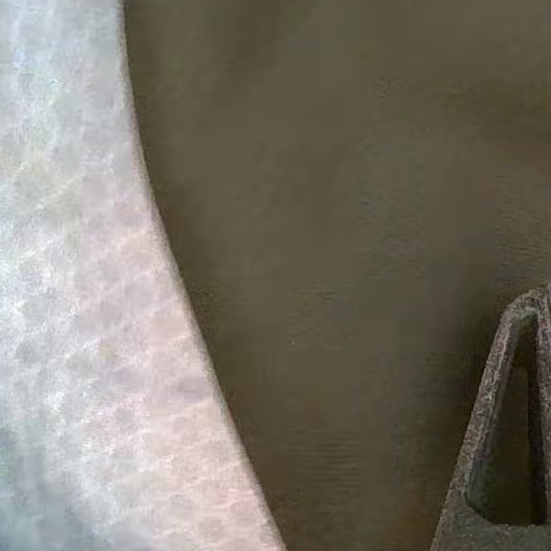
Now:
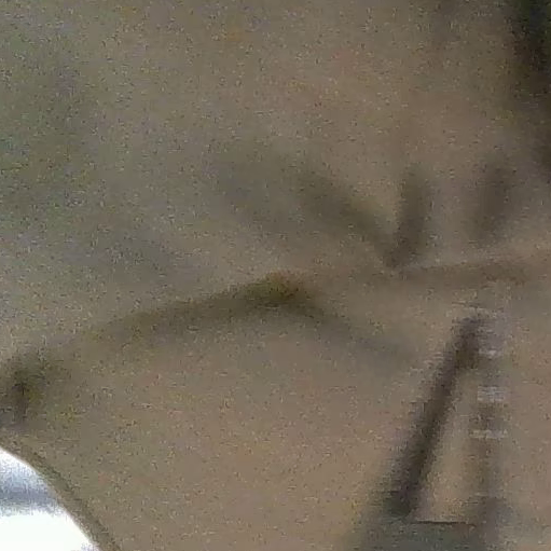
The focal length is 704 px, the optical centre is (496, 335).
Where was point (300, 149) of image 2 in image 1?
out of view
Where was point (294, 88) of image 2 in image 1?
out of view
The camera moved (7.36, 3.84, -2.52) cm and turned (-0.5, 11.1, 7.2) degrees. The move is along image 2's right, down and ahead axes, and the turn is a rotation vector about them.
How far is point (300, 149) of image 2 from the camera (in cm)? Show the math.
In image 1: out of view, so can't triangulate
Estimated depth ≈ 17.9 cm
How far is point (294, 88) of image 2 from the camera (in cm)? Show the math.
In image 1: out of view, so can't triangulate
Estimated depth ≈ 17.5 cm
